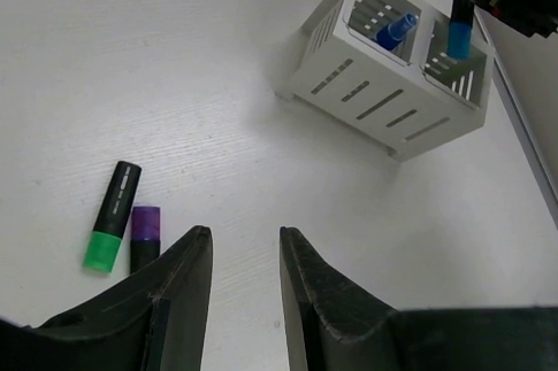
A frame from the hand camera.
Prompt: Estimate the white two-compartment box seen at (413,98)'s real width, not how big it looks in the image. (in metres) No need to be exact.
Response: 0.15 metres

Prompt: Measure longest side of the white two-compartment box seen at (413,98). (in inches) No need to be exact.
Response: 9 inches

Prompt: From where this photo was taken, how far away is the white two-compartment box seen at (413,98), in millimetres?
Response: 451 millimetres

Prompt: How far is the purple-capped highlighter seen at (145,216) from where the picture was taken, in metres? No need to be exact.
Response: 0.42 metres

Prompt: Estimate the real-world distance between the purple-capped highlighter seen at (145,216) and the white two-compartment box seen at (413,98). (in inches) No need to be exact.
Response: 11 inches

